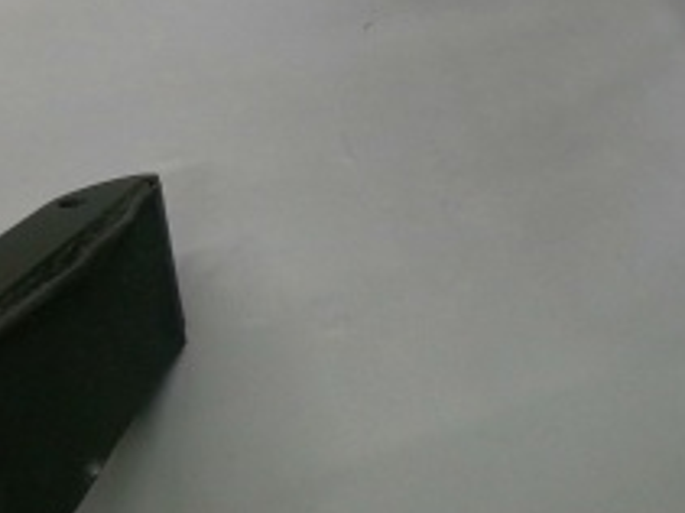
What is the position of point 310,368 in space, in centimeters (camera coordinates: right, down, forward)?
(-0.5, 1.9, 12.5)

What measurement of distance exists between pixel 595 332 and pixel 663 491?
0.028m

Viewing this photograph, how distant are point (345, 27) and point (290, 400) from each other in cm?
7.6

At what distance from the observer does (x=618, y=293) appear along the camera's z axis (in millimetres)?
119

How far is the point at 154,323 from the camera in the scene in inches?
3.78

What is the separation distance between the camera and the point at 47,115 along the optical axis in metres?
0.152

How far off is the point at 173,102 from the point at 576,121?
80mm

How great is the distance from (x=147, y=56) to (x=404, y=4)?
54 millimetres

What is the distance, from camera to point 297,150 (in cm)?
13.9

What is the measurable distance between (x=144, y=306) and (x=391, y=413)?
0.046 m

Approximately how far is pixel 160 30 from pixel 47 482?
0.103 metres

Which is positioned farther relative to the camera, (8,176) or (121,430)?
(8,176)

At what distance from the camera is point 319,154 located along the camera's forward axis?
0.138 meters

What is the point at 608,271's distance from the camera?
12.0 cm

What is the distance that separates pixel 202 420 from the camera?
4.15 inches

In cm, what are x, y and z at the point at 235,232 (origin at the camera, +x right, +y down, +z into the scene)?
(-1.9, -0.5, 13.5)

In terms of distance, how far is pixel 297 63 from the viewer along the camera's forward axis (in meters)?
0.146

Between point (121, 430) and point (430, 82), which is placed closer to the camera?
point (121, 430)

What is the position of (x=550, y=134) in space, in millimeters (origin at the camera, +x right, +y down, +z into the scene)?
(40, -24, 131)

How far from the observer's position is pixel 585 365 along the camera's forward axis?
116 mm

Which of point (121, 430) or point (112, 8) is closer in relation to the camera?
point (121, 430)
